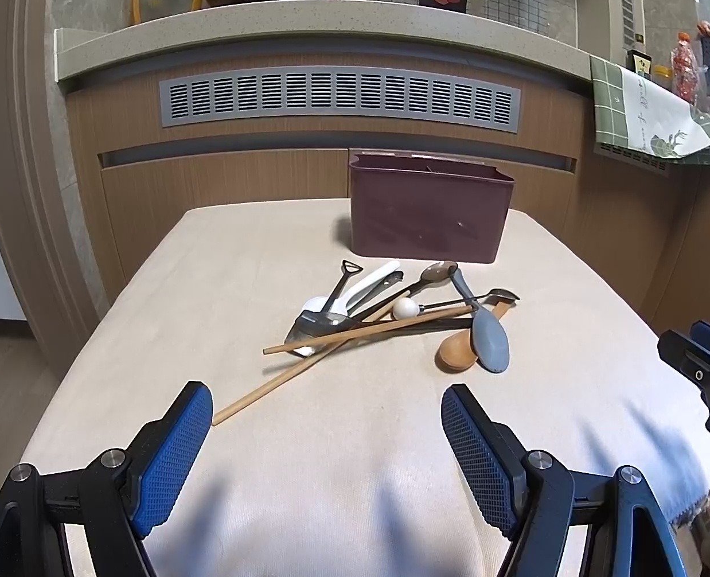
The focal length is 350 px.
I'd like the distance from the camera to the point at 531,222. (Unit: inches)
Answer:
21.7 inches.
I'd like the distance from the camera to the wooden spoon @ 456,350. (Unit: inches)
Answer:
10.2 inches.
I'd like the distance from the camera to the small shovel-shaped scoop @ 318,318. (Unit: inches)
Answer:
11.0 inches.
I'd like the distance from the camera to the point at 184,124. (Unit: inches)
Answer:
18.5 inches.
